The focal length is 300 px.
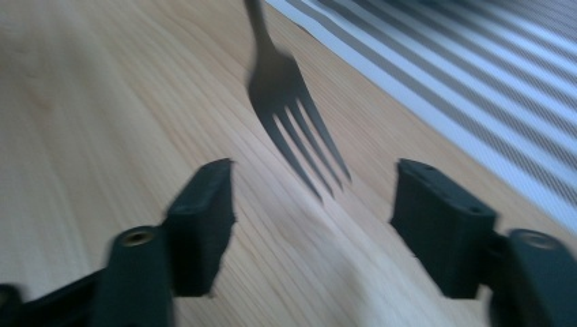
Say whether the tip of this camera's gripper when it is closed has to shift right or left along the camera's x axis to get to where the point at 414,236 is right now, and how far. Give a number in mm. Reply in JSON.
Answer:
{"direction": "right", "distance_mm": 29}

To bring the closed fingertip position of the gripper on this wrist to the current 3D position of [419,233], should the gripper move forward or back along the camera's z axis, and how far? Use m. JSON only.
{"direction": "back", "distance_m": 0.028}

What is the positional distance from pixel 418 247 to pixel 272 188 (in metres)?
0.096

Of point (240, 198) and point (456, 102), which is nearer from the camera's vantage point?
point (240, 198)

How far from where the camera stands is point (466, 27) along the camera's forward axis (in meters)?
0.241

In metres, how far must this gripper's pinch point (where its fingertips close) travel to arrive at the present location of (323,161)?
0.066

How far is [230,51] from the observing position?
234 mm

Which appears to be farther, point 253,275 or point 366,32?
point 366,32

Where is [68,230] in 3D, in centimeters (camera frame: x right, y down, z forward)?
(-11.9, 3.7, 15.9)

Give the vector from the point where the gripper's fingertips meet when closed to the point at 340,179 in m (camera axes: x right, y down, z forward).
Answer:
(0.022, 0.003, 0.058)

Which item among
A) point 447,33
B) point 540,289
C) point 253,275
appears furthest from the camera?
point 447,33

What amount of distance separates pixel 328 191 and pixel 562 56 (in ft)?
0.696

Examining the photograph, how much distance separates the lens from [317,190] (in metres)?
0.167

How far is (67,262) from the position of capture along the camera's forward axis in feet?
0.491

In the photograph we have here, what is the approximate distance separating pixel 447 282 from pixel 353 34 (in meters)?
0.214

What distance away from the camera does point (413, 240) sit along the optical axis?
8.8 cm

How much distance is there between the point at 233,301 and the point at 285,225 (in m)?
0.044

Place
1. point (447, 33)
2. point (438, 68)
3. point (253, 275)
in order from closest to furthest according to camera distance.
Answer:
point (253, 275), point (438, 68), point (447, 33)

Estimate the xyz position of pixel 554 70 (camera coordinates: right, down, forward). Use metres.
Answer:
(0.192, -0.067, 0.212)

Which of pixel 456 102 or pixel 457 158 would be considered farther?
pixel 456 102

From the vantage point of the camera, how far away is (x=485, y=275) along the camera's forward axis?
0.070 meters

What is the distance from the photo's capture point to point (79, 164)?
18.2cm

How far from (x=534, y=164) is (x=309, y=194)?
0.133 metres

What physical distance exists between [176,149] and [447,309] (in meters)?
0.169

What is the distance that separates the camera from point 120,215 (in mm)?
162

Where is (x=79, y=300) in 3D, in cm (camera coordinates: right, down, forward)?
(-4.3, 2.8, 6.1)

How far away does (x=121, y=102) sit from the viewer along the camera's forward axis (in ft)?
0.684
